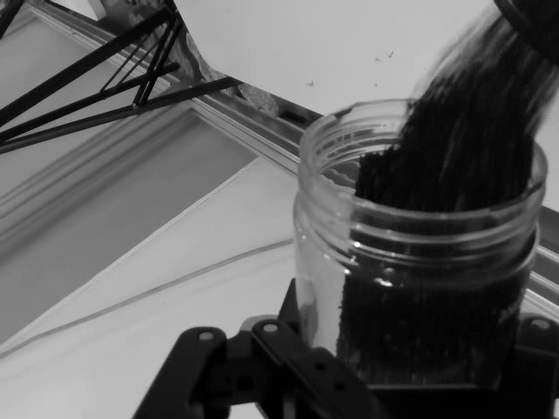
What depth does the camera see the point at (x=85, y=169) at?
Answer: 105.0 cm
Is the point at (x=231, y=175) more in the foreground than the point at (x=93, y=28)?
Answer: Yep
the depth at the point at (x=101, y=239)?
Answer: 91.9 cm
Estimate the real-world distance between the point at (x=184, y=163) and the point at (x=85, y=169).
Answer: 20.6 cm
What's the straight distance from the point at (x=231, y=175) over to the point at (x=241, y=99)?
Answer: 15.3 cm
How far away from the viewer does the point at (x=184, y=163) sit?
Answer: 101.0 cm
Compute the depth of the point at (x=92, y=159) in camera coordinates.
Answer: 105.2 cm
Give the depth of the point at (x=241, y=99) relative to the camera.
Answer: 97.4 cm
